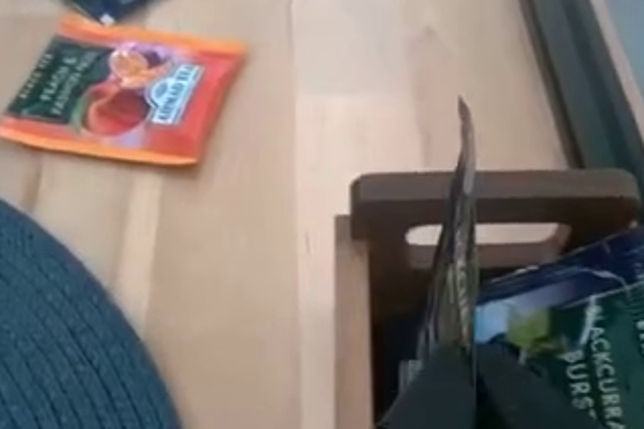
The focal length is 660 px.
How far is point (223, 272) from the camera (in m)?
0.211
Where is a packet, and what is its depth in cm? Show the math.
Location: (120, 98)
Opposite edges: (28, 78), (219, 107)
Size in the image = √((219 − 28)² + (107 − 78)²) = 193 px
Actual size ≈ 7.6 cm
Distance = focal length × actual size ÷ size in the image = 660 × 7.6 ÷ 193 = 26.0 cm
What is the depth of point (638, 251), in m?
0.150
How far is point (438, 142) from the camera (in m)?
0.241
